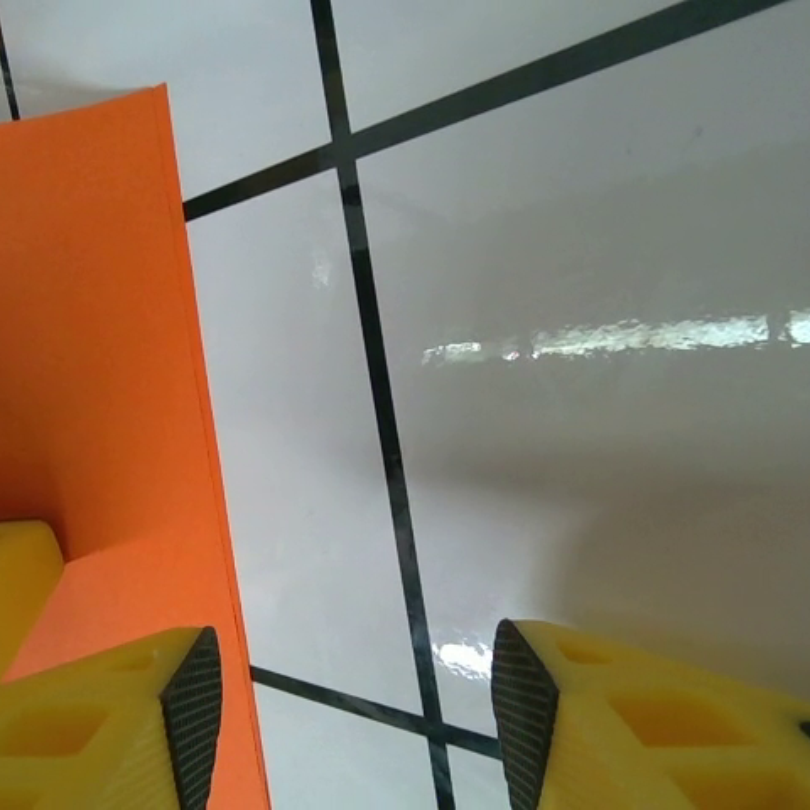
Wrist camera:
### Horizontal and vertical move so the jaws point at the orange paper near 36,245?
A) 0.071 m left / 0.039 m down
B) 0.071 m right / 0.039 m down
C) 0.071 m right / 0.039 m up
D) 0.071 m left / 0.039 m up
D

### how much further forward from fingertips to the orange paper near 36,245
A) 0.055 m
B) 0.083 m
B

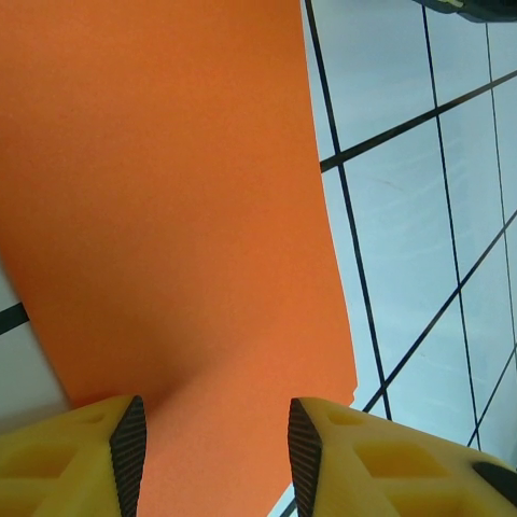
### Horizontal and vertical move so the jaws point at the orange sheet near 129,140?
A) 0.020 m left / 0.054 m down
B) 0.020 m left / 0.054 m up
B

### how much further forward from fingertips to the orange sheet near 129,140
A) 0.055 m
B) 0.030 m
B

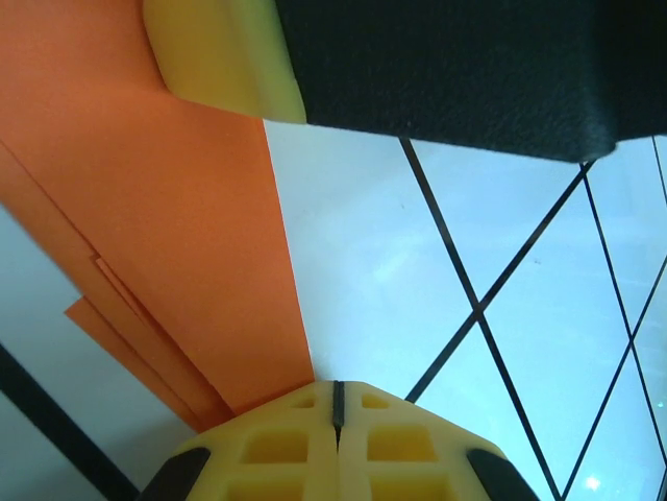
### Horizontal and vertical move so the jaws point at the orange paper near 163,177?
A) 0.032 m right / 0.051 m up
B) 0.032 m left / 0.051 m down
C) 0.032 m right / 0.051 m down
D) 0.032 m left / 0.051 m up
D

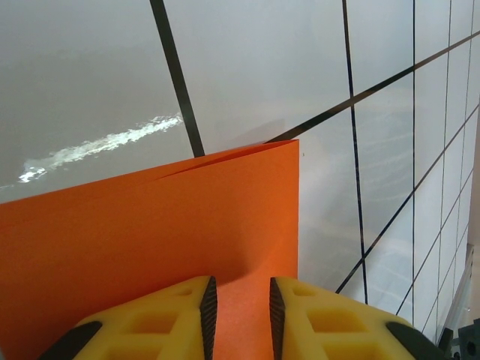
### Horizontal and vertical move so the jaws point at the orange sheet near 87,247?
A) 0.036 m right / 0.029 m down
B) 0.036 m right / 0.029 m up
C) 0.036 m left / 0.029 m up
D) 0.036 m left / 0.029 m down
C

